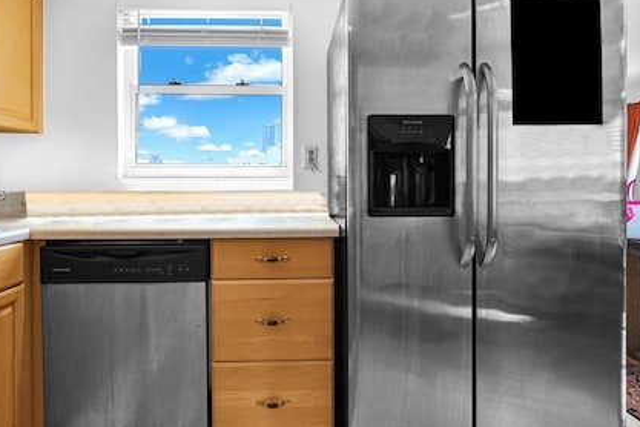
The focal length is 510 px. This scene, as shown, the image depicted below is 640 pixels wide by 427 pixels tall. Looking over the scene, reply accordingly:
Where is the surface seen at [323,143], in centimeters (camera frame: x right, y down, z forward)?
(1, -37, 263)

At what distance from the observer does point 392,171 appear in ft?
5.37

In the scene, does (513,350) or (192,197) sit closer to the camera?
(513,350)

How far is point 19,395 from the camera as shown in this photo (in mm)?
1749

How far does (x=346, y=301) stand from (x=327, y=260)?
0.21 metres

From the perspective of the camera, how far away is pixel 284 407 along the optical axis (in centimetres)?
190

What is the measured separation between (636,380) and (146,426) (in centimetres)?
173

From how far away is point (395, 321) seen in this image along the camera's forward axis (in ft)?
5.43

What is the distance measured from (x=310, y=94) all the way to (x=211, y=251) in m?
1.14

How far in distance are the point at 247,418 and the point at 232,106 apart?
156cm

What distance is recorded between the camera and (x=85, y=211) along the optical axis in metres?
2.47

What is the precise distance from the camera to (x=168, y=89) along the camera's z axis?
8.62 feet

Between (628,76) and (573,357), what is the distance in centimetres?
95

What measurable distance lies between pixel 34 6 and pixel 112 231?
1.36 meters

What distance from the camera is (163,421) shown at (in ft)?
6.16

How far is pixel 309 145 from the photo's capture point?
263cm

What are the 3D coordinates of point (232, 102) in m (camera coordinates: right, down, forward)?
(-0.47, -0.60, 2.68)

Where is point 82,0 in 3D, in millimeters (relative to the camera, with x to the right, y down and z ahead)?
(-1218, -1087, 2498)

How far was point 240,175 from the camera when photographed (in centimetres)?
265

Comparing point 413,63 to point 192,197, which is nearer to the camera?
point 413,63

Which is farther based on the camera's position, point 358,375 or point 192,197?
point 192,197
